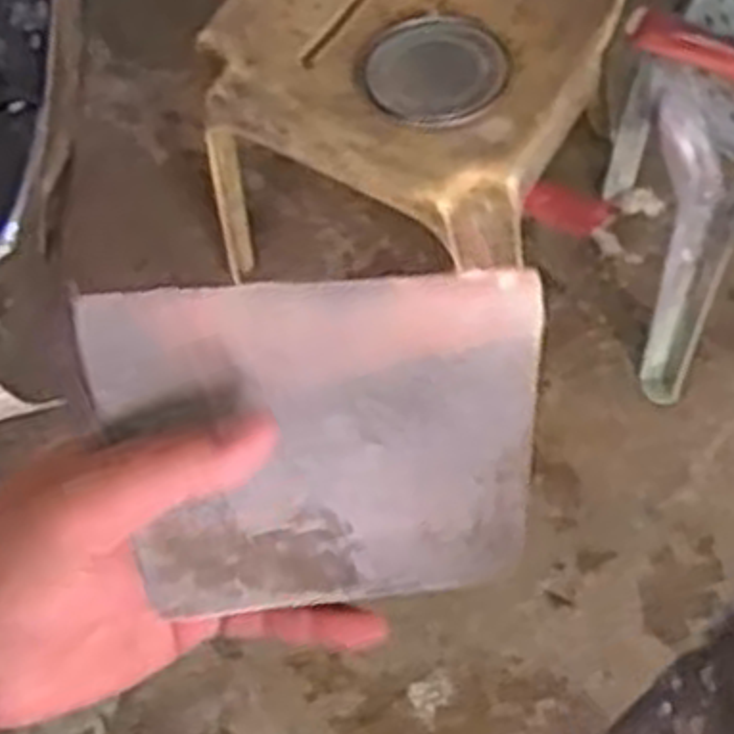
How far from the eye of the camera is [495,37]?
1455 millimetres

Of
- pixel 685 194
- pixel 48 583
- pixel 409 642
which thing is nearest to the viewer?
pixel 48 583

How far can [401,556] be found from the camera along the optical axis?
1.394 feet

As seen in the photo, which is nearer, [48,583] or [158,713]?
[48,583]

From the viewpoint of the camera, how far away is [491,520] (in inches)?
16.82

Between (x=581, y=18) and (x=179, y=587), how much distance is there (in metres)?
1.150

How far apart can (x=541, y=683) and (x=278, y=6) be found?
2.608 feet

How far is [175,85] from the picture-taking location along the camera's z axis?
1920 mm

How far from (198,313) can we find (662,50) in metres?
0.991

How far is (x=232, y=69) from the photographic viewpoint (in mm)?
1432

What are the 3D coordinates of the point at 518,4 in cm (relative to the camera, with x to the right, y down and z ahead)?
(16.3, -39.1, 147.0)

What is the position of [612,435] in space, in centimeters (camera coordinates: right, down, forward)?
(30.4, 8.6, 167.7)

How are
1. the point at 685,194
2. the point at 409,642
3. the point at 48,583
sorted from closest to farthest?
the point at 48,583 < the point at 685,194 < the point at 409,642

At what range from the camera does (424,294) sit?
1.418ft

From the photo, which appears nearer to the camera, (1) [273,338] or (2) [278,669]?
(1) [273,338]

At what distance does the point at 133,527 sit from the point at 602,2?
3.767ft

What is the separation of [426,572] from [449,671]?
1150mm

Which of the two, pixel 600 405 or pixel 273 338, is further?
pixel 600 405

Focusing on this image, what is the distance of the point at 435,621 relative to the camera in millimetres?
1550

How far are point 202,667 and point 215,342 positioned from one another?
1199mm

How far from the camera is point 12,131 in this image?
0.879m

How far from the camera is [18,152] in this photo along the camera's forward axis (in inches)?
34.27

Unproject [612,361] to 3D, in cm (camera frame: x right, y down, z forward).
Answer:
(30.6, -0.7, 168.9)
